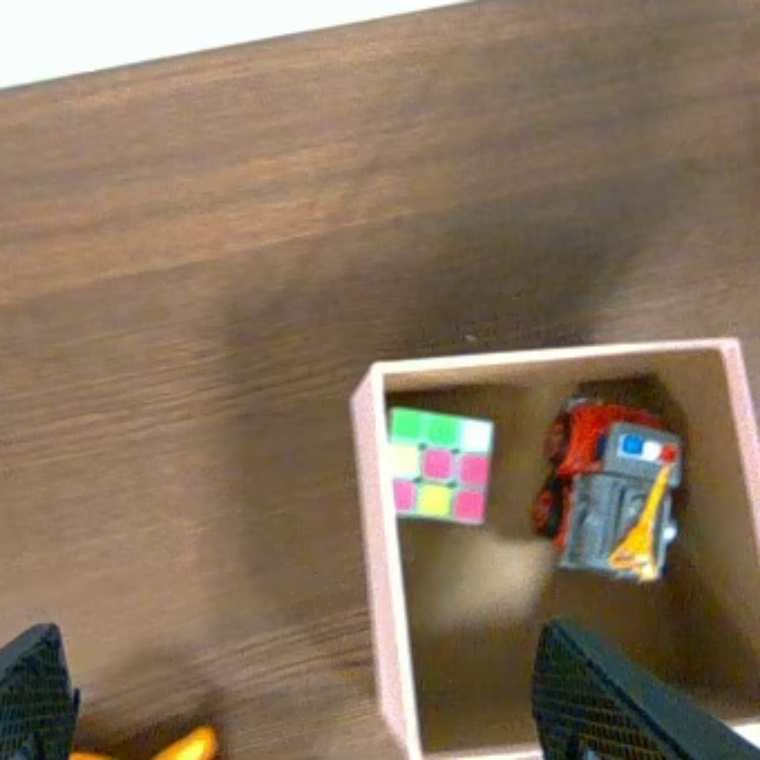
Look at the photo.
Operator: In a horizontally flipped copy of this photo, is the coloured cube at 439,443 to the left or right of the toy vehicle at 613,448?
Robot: right
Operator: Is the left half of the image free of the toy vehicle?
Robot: yes
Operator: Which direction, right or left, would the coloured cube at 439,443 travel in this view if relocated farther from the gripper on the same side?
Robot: right
